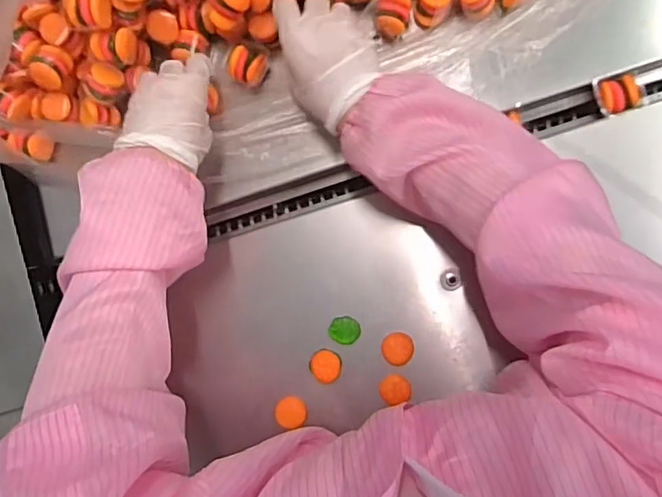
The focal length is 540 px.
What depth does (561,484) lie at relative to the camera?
246mm

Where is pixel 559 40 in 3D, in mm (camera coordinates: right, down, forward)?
(202, -183, 477)

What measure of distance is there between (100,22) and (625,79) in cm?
45.4

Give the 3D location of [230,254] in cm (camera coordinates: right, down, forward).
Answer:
(-9.5, 0.6, 51.4)

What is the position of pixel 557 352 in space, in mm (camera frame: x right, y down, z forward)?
(132, 61, 309)

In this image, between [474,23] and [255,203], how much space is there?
10.14 inches

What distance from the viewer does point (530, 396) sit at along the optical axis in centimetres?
29.1

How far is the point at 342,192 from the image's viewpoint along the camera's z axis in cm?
54.1

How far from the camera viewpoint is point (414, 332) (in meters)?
0.485

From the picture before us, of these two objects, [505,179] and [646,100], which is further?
[646,100]

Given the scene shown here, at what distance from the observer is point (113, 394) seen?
0.369m

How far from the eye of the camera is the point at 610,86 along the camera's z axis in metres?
0.466

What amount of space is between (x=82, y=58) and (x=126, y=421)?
341mm

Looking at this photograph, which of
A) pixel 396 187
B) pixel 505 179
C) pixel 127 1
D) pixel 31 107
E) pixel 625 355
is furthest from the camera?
pixel 31 107

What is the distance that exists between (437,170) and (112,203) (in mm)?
238

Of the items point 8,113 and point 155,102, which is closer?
point 155,102

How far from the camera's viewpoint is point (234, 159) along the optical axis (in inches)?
20.33

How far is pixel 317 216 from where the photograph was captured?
1.651 ft

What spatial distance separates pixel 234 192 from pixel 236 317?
120 mm

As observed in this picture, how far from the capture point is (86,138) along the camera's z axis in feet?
1.796

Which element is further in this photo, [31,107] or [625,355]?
[31,107]

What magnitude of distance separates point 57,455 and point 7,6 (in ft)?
0.959

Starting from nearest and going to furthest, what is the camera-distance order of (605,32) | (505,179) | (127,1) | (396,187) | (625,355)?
1. (625,355)
2. (505,179)
3. (396,187)
4. (127,1)
5. (605,32)
